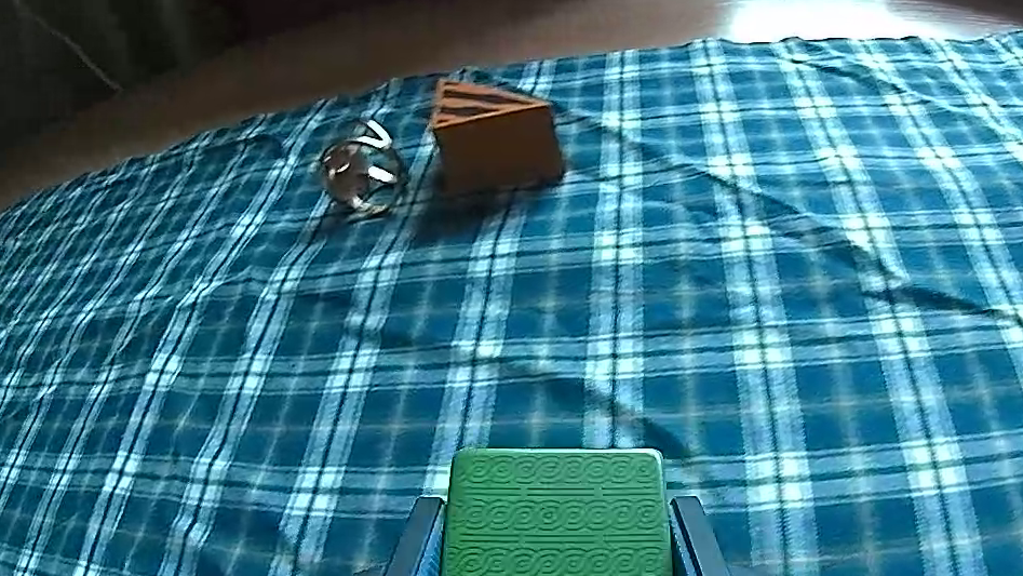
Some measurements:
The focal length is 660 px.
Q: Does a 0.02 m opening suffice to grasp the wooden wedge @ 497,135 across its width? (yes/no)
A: no
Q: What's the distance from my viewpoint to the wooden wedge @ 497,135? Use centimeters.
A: Looks like 21.3 cm.
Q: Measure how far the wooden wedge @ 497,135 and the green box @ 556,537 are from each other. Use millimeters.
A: approx 151 mm
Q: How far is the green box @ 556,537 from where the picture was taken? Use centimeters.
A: Roughly 9.8 cm.
